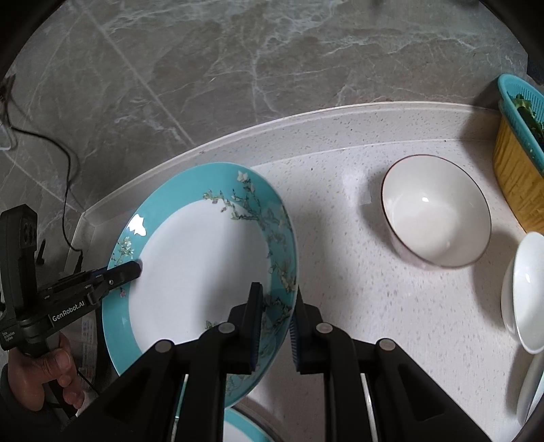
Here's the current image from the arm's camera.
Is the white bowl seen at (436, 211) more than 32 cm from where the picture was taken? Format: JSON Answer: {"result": false}
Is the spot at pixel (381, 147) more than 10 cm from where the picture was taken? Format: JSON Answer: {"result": true}
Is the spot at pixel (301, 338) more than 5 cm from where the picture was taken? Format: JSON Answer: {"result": true}
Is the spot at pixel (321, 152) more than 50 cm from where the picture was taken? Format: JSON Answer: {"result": false}
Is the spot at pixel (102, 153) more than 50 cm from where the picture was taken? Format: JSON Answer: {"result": false}
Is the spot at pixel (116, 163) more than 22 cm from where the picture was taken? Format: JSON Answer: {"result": true}
